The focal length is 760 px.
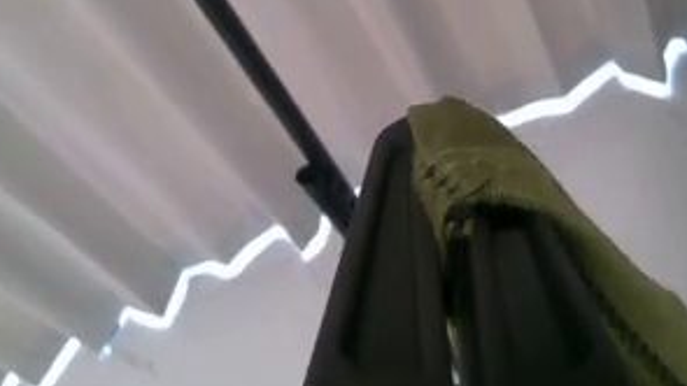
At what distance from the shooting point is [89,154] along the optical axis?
149.0 centimetres

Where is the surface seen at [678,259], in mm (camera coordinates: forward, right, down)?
(1303, 584, 115)

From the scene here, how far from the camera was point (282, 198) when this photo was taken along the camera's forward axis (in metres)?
1.628

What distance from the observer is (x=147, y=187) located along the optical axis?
5.162 feet

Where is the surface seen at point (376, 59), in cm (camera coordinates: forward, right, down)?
(146.9, 6.5, -26.2)

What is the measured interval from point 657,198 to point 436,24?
1.734 ft

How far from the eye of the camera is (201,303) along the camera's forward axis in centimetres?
172.8

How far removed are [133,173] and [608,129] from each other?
0.973 m

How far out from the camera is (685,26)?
154.7 cm

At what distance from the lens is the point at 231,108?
147.0 centimetres

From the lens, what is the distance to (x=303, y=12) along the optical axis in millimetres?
1363

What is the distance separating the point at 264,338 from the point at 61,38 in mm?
713

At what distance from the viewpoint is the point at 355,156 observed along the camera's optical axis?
1.593m

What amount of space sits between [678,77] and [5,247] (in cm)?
141.9

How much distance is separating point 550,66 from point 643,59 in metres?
0.193

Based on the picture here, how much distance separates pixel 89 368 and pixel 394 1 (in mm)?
1073

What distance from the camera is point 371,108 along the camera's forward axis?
155.3 centimetres

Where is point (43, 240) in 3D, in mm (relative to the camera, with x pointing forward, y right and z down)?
(1578, -615, 97)
